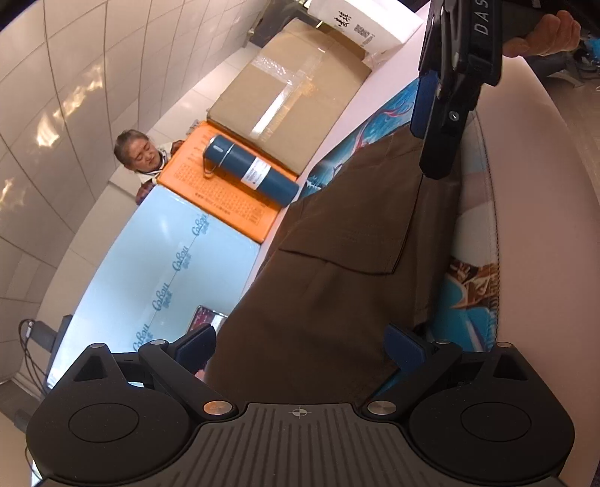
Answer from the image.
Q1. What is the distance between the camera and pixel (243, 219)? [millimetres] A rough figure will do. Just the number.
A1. 609

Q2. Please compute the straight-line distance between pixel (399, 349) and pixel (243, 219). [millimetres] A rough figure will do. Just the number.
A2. 538

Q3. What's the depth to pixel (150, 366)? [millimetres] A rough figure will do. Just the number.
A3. 74

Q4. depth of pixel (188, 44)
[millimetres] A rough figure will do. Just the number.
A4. 2846

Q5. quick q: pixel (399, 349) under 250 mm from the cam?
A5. Yep.

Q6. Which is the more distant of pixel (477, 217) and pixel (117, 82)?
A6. pixel (117, 82)

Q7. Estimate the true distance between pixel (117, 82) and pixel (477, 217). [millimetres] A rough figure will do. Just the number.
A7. 3371

